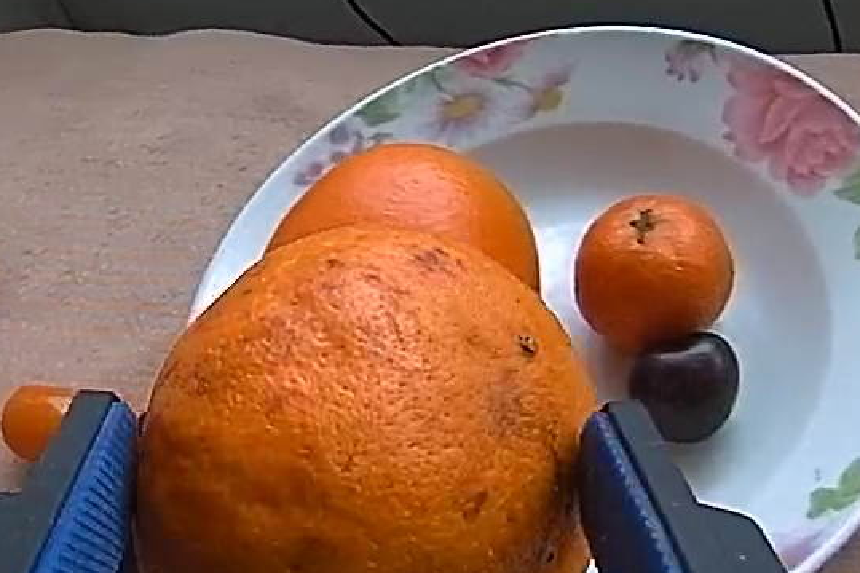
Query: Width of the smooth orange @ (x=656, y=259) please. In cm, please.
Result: My estimate is 3.6 centimetres.
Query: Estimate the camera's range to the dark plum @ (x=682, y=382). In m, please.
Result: I'd estimate 0.196 metres.
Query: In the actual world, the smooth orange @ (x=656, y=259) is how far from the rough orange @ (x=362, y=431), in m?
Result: roughly 0.122 metres
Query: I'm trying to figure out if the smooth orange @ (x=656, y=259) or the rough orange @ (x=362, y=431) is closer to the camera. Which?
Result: The rough orange is in front.
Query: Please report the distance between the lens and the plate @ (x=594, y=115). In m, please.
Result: The depth is 0.264 metres.
